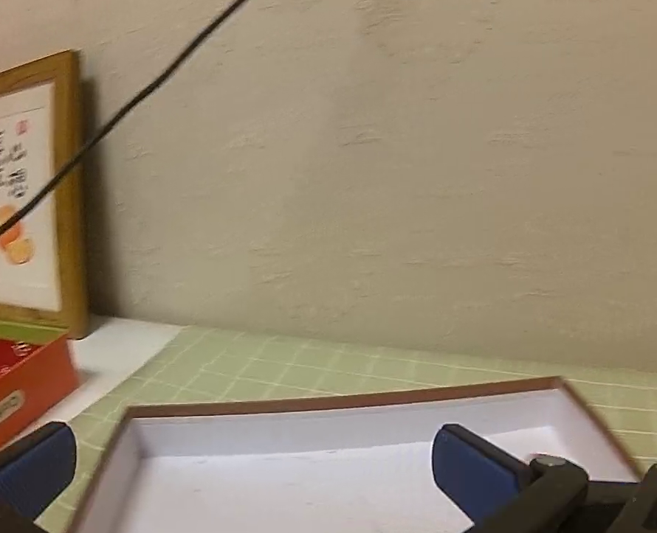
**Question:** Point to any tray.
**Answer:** [344, 409]

